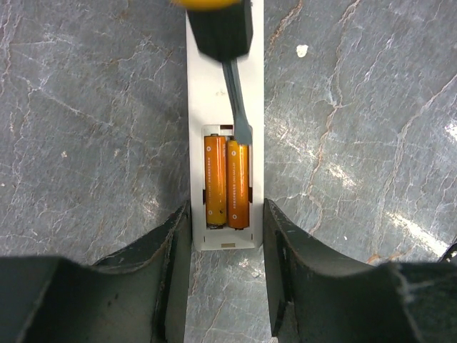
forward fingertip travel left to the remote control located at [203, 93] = 2.7 cm
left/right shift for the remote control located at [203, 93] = Left 1.1 cm
